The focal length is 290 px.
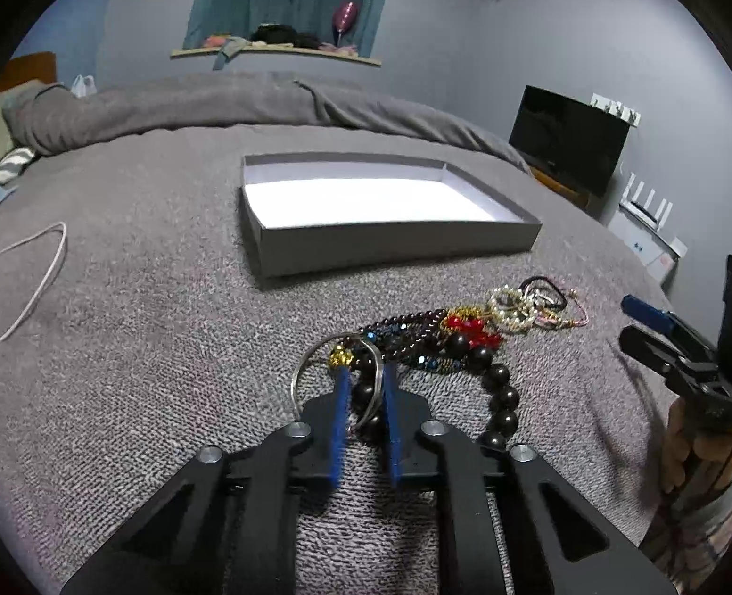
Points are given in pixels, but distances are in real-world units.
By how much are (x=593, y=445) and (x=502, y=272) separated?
16.9 cm

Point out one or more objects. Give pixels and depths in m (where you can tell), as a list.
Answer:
- silver bangle (316, 363)
- empty grey box (367, 208): 0.296 m

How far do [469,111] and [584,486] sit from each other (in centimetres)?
260.9

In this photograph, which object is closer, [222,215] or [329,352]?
[329,352]

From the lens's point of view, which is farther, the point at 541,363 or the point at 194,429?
the point at 541,363

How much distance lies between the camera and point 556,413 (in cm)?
13.5

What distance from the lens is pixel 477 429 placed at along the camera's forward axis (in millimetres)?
122

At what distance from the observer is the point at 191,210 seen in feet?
0.804

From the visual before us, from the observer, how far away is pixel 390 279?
20.3 centimetres

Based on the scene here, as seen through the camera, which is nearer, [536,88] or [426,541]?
[426,541]

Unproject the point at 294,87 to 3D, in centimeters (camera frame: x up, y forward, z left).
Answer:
(56.9, 62.3, 19.5)

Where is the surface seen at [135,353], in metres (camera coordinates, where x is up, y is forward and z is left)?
(-0.030, 0.120, 0.126)

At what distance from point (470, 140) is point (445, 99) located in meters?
1.970

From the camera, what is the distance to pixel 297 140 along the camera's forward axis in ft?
1.648

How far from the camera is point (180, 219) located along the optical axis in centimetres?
22.8

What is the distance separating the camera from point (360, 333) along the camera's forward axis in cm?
15.2

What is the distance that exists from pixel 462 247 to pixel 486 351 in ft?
0.392

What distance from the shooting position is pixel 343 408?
0.294ft
